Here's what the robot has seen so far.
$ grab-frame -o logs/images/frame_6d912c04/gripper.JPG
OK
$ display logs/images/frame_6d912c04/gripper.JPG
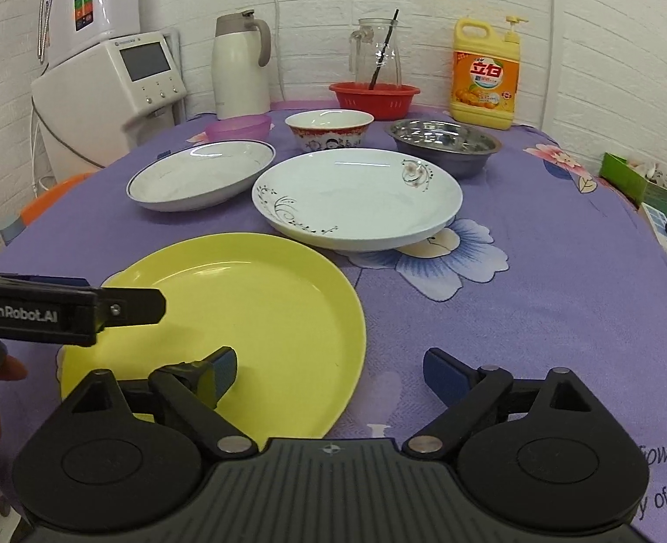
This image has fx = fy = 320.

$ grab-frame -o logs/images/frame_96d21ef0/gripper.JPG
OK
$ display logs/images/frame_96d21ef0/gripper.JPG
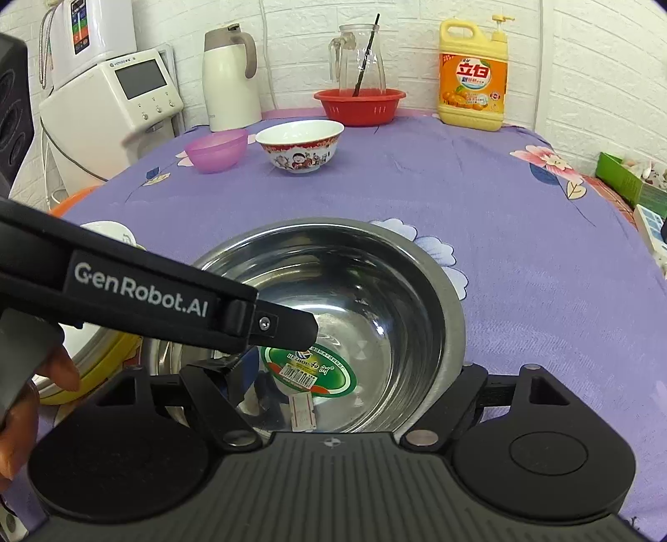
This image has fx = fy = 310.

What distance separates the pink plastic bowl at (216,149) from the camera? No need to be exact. 15 inches.
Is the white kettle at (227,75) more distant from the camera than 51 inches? No.
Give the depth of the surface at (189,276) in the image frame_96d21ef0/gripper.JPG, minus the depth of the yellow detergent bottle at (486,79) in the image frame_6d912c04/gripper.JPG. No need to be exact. -18 inches.
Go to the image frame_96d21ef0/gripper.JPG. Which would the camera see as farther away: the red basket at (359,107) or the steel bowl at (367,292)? The red basket.
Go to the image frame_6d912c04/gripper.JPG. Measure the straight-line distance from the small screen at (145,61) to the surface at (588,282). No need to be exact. 37 inches.
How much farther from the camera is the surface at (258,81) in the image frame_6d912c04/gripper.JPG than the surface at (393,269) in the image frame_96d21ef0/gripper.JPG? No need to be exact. 19 inches.
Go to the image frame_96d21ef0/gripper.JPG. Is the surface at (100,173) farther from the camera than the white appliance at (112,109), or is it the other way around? The surface at (100,173).
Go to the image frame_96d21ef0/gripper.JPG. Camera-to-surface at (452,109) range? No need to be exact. 21 inches.
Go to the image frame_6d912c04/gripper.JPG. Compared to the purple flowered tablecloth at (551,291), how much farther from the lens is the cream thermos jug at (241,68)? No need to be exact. 15 inches.
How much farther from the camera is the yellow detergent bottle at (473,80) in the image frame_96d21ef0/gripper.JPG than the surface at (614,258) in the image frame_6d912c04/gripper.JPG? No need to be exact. 10 inches.
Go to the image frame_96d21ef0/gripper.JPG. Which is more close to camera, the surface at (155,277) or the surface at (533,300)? The surface at (155,277).
